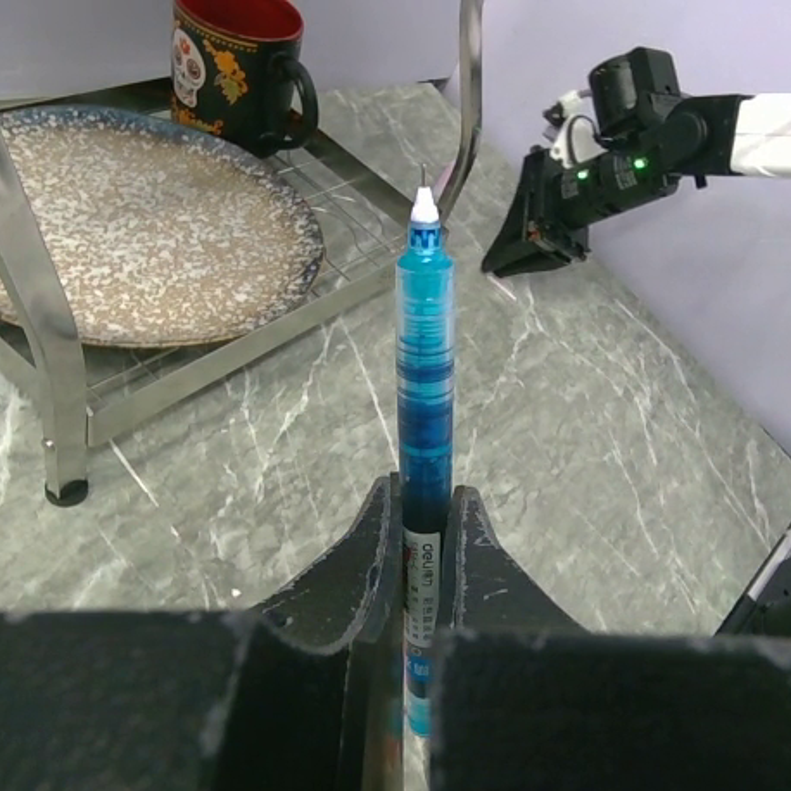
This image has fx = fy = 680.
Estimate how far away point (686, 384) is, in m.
0.764
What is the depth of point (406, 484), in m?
0.122
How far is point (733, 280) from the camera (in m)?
0.789
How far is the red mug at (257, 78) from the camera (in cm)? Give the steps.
Physical size ~ 11.6 cm
Opposite edges: (173, 78), (310, 78)
Size in the image = 310 - 173 = 137 px
Distance from the camera = focal length * physical size / size in the image = 680 * 11.6 / 137 = 57.6 cm
